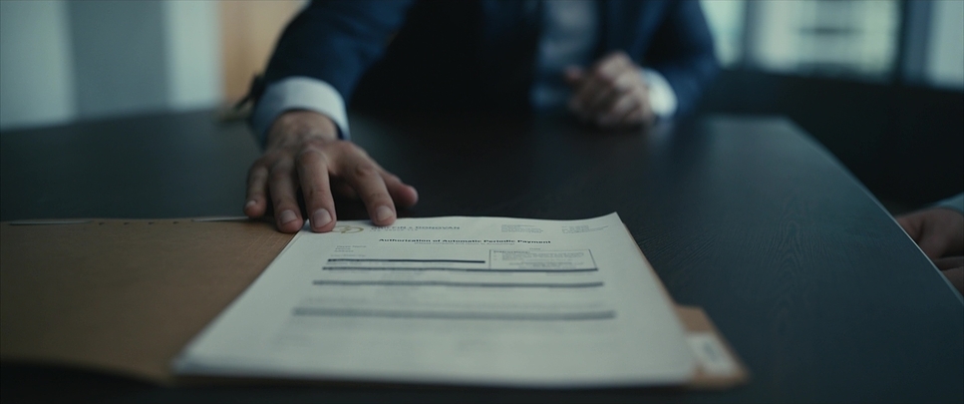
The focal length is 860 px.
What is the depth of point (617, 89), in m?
0.98
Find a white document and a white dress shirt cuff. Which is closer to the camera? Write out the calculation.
White document: pixel (454, 309), depth ≈ 36.8 cm
White dress shirt cuff: pixel (299, 101), depth ≈ 74.5 cm
Compare the depths: 36.8 < 74.5
Answer: white document
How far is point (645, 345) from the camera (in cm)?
34.1
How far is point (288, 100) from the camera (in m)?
0.75
